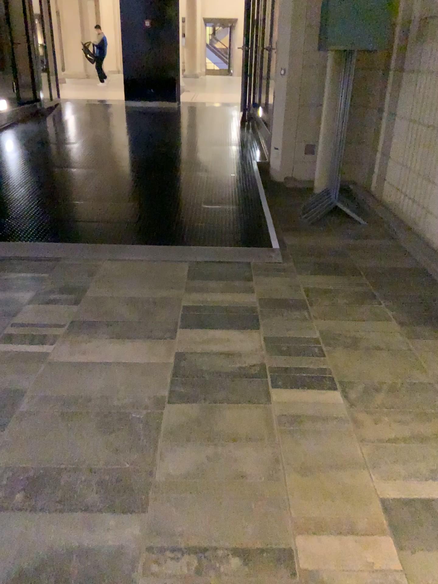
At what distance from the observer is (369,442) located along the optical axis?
73.5 inches

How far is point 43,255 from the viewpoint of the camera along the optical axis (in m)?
3.55

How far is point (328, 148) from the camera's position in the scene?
15.4 feet

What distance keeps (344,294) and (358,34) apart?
7.53ft

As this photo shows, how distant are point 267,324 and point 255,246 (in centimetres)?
123

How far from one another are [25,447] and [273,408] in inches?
38.8

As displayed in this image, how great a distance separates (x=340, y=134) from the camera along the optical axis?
4.70m

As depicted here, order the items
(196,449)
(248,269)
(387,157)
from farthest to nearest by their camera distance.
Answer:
(387,157)
(248,269)
(196,449)

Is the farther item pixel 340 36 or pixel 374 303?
pixel 340 36

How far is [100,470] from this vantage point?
1.72 meters

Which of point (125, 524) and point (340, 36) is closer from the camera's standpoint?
point (125, 524)

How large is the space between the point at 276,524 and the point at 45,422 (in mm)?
985

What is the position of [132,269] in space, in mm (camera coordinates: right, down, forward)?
(-593, -113, 3354)

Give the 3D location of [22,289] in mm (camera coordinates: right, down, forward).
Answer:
(-1217, 26, 3023)

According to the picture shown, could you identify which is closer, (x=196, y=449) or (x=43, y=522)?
(x=43, y=522)

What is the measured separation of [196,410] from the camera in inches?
79.8

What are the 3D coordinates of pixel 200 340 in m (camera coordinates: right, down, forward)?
(-0.09, 0.28, 2.54)

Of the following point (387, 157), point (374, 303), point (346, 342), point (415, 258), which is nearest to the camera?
point (346, 342)

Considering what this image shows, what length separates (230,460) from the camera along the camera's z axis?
177 cm

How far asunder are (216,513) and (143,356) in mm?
987

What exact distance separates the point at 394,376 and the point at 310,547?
1043 millimetres

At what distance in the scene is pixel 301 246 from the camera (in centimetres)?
387

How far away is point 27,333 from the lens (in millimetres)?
2545
